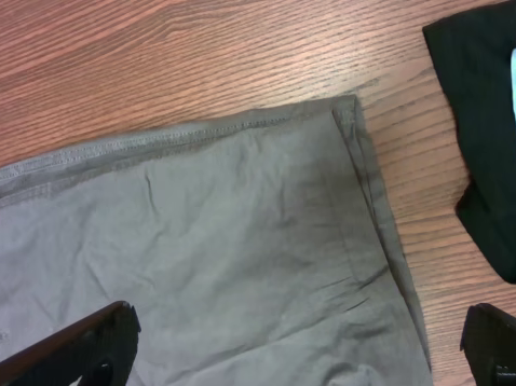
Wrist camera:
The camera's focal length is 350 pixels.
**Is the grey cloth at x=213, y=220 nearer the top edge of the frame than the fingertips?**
yes

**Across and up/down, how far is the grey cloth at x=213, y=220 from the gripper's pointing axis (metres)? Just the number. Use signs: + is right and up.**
[-0.081, -0.085]

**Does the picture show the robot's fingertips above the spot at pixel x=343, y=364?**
yes

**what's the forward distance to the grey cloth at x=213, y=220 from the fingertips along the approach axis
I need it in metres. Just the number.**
0.208

